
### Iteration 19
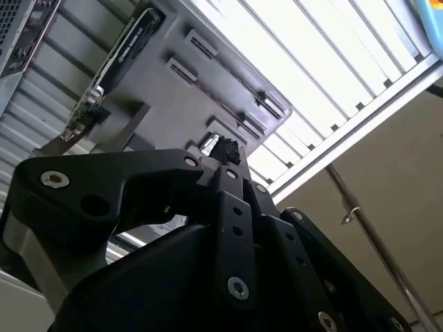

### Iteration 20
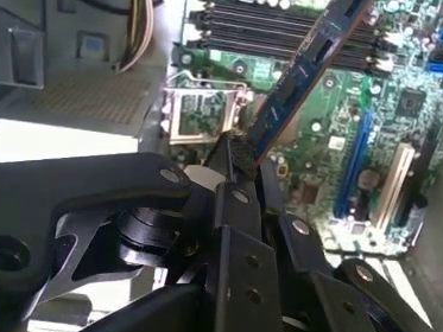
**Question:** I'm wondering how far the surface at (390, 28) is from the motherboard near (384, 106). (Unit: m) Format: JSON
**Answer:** {"result_m": 0.064}

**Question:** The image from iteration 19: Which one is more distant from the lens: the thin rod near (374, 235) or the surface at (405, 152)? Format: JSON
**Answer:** {"result": "surface at (405, 152)"}

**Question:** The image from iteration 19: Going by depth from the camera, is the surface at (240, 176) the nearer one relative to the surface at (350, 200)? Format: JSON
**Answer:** {"result": true}

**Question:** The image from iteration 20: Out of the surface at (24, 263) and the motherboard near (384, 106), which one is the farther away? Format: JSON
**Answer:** {"result": "motherboard near (384, 106)"}

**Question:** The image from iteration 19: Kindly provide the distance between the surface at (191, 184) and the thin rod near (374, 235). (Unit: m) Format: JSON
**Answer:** {"result_m": 0.482}

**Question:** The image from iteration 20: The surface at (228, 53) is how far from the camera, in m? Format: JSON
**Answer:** {"result_m": 0.377}

